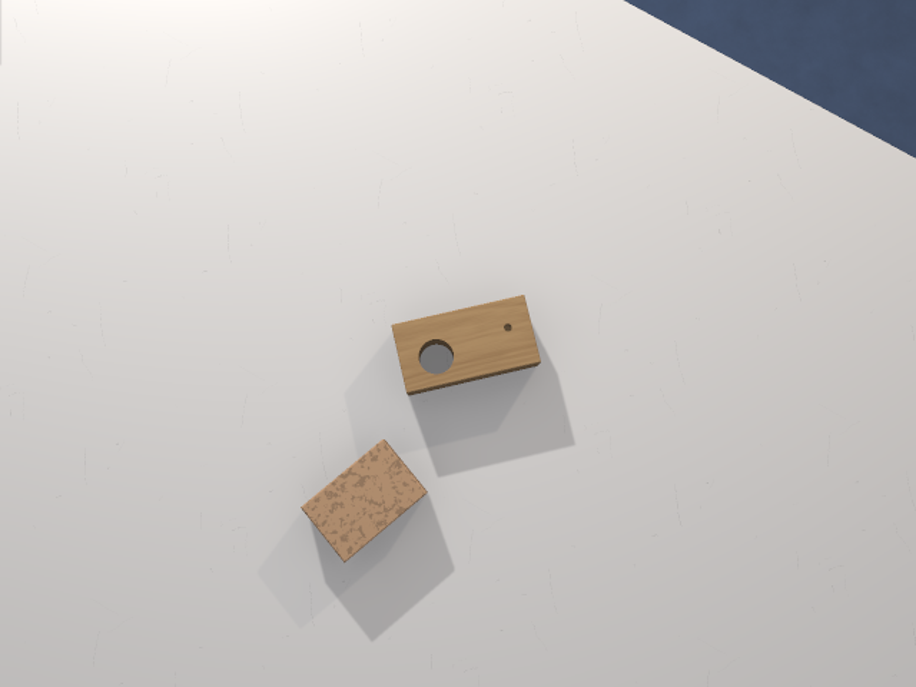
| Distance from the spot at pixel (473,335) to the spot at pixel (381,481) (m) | 0.096 |
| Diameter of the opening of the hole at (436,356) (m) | 0.020 |
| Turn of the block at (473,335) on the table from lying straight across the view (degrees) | 13 |
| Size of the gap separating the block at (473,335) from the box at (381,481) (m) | 0.029 |
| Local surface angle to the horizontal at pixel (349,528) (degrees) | 0 |
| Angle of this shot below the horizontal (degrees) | 82 |
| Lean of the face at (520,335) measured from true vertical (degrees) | 89 |
